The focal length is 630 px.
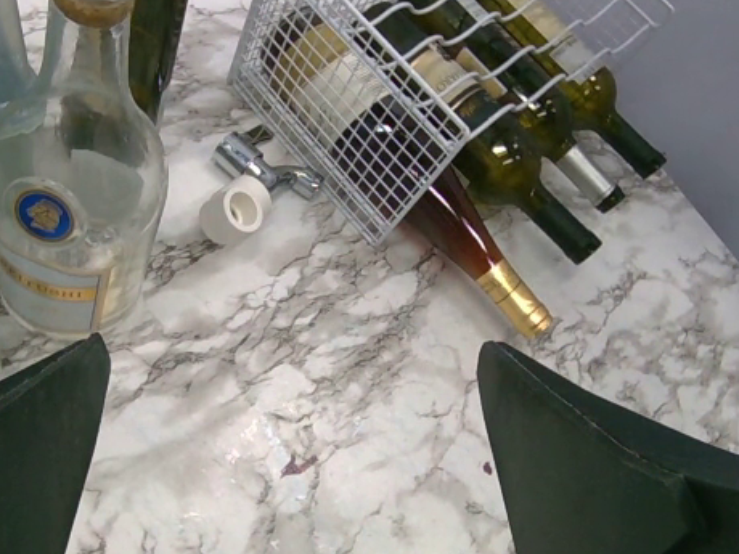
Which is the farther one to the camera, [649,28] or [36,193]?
[649,28]

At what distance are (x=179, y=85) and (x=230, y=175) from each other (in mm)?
99

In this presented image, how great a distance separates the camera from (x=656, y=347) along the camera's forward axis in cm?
61.2

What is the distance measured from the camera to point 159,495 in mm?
368

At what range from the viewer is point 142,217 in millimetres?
306

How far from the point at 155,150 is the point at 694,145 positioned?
69.2 cm

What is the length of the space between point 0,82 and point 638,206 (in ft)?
2.07

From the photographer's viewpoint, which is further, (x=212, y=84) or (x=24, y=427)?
(x=212, y=84)

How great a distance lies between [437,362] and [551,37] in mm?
376

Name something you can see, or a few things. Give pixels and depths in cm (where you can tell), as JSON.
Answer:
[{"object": "rack", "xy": [331, 37]}, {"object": "marble", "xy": [291, 365], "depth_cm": 44.5}]

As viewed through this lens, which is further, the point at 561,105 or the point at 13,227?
the point at 561,105

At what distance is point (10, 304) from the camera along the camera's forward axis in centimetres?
36.2

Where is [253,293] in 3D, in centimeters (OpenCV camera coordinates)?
(-8.6, 1.2, 46.0)

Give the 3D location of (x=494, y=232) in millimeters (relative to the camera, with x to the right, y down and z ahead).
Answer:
(115, -42, 598)

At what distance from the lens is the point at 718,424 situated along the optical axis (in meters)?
0.59

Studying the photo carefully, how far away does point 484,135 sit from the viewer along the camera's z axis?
1.805 ft

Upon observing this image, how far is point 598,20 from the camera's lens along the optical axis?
700mm

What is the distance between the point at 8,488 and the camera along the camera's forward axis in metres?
0.10
